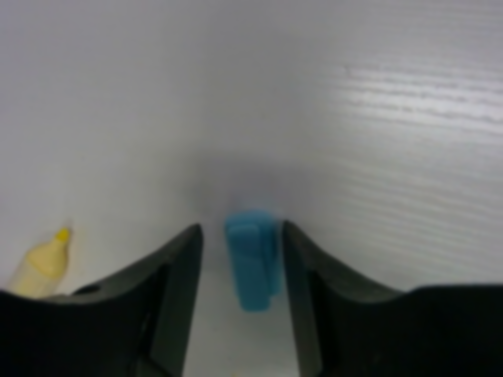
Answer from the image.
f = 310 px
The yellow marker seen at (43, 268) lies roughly 4.6 inches from the fingertips.
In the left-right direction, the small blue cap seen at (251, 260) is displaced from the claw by 0.2 inches right.
